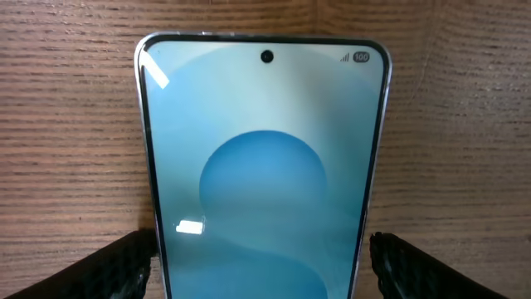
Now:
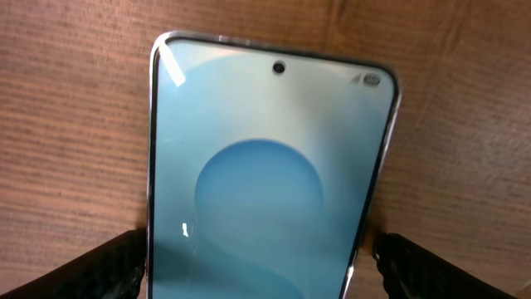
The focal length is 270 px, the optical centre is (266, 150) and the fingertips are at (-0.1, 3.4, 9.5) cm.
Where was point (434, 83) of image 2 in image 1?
[430, 40]
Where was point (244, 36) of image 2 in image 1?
[231, 27]
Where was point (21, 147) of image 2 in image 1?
[32, 181]
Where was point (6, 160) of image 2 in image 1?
[19, 196]
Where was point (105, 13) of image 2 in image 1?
[88, 28]
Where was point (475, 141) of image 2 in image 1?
[478, 90]
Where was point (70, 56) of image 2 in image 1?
[61, 80]
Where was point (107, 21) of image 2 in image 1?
[92, 36]
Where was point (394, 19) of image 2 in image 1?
out of view
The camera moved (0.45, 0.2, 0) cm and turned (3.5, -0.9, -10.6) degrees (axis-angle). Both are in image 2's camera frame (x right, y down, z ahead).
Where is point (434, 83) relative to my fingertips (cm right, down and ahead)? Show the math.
Match in image 1: (430, 40)
Lens distortion: small
Without the rotation = (430, 40) rotated by (-3.5, 0.9, 10.6) degrees = (448, 89)
Shift in x = 448 − 434 = 14 px
Pixels from centre = 448 − 266 = 182 px
Depth = (focal length × move right − pixels from centre × move ahead) / shift = (270 × 0.45 − 182 × 0) / 14 = (121.5 − 0) / 14 = 121.5 / 14 = 8.7 cm
Right of the camera = (x − centre x) × depth / focal length = (434 − 266) × 8.7 / 270 = 5.4 cm
Down from the camera = (y − centre y) × depth / focal length = (83 − 150) × 8.7 / 270 = -2.2 cm
From the fingertips = (right, down, depth) − fingertips = (5.4, -2.2, 8.7) − (-0.1, 3.4, 9.5) = (5.5, -5.6, -0.8) cm
Between the fingers? no
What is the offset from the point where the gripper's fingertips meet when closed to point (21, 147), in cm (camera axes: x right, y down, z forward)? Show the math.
Match in image 1: (32, 181)
Lens distortion: small, but the point shifts too little to triangulate reliably
Depth ≈ 8.7 cm
Right of the camera ≈ -8.0 cm
Down from the camera ≈ -0.1 cm
From the fingertips = (right, down, depth) − fingertips = (-8.0, -0.1, 8.7) − (-0.1, 3.4, 9.5) = (-7.9, -3.5, -0.8) cm
Between the fingers? no
